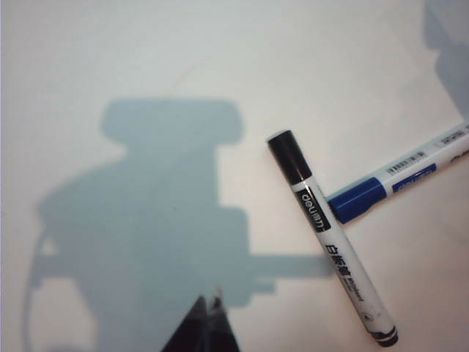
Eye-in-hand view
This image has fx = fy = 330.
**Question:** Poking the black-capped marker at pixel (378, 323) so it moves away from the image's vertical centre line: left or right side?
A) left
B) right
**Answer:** A)

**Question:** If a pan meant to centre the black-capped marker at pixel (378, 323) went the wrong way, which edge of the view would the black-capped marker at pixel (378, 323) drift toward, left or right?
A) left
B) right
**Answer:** B)

